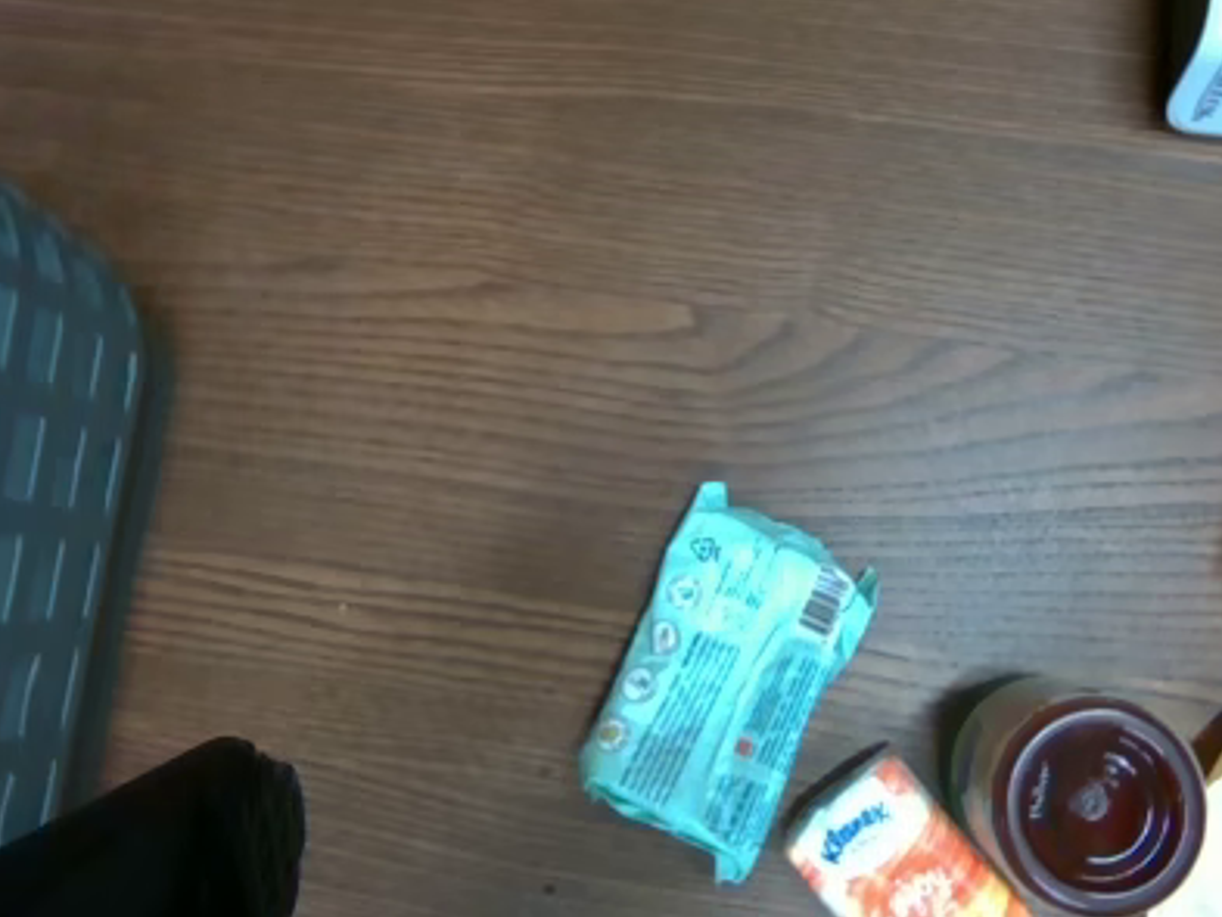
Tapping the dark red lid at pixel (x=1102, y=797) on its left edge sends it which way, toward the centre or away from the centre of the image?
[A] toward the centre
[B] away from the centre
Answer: [B]
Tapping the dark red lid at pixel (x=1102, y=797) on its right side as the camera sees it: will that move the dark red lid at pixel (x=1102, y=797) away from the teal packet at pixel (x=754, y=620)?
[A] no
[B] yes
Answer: [A]
